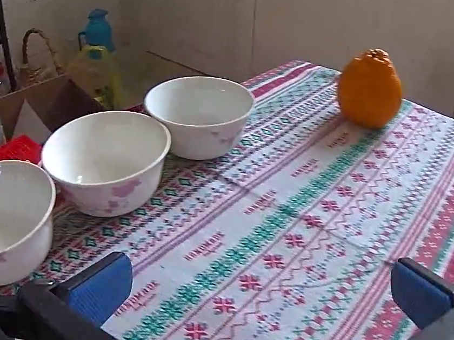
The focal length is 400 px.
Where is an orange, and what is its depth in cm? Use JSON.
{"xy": [368, 86], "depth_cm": 44.5}
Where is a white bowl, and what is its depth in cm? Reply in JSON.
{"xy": [202, 110], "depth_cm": 43.5}
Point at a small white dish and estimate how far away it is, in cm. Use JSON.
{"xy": [104, 159], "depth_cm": 35.8}
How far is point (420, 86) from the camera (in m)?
1.103
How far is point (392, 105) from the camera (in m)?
0.453
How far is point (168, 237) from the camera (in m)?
0.318
